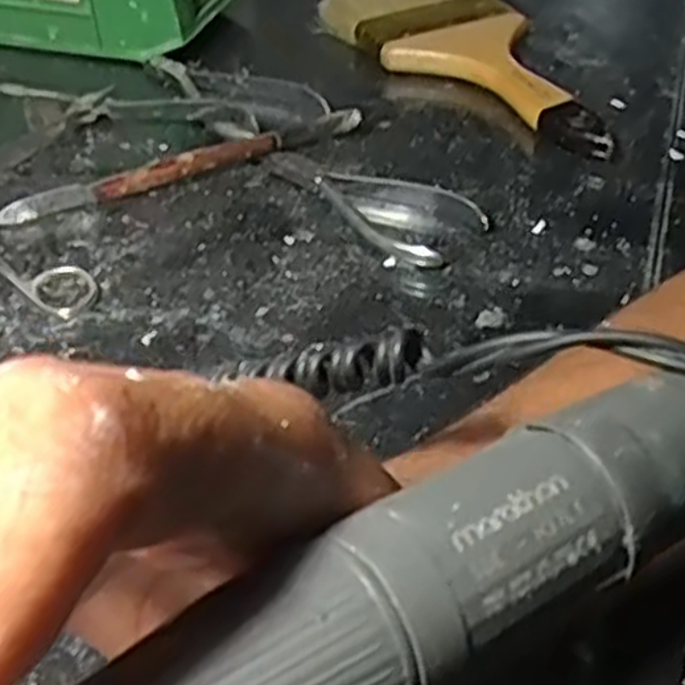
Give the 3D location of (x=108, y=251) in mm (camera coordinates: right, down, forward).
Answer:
(-100, -39, 391)

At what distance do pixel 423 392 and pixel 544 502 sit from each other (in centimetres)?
19.6

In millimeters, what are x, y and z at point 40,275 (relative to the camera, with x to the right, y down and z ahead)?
(-121, -27, 368)

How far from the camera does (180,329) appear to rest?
0.355 m

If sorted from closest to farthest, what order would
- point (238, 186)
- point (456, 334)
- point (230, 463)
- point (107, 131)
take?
point (230, 463) < point (456, 334) < point (238, 186) < point (107, 131)

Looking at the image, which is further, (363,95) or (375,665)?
(363,95)

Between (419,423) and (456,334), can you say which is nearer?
(419,423)

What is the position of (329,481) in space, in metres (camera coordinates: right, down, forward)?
(-0.002, 0.019, 0.128)

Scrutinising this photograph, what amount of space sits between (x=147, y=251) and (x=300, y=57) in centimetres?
20.4

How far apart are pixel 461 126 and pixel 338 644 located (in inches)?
15.66

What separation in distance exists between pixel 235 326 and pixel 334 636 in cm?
25.0

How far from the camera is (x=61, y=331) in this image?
354mm

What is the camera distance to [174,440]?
0.099 metres

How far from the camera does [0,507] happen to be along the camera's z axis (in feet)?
0.286

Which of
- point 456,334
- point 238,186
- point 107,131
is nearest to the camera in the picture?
point 456,334

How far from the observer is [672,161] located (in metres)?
0.442

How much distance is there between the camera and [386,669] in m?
0.111

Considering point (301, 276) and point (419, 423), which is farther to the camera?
point (301, 276)

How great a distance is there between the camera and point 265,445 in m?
0.115

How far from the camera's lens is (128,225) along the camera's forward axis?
405 millimetres

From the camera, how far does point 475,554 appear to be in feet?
0.395

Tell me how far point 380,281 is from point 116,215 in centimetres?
12.9

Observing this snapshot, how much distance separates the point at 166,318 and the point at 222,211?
0.244ft
